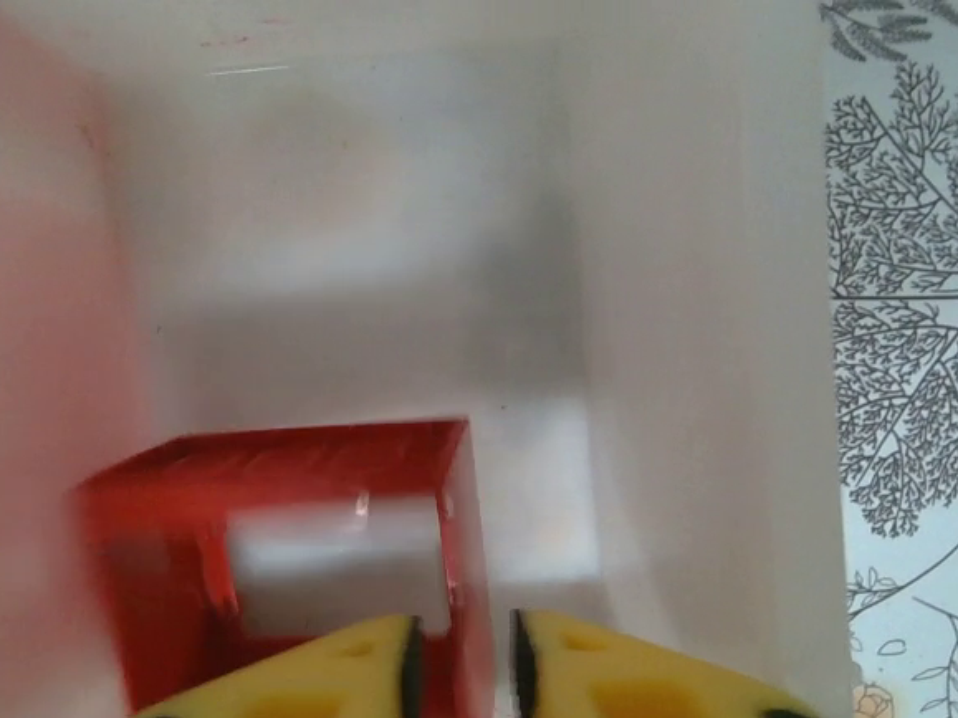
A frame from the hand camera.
To line the gripper up with the red lego near column 282, row 563, it needs to move 0.042 metres left.
Along the tool axis, the red lego near column 282, row 563 sits beyond the tool tip by 0.049 metres.
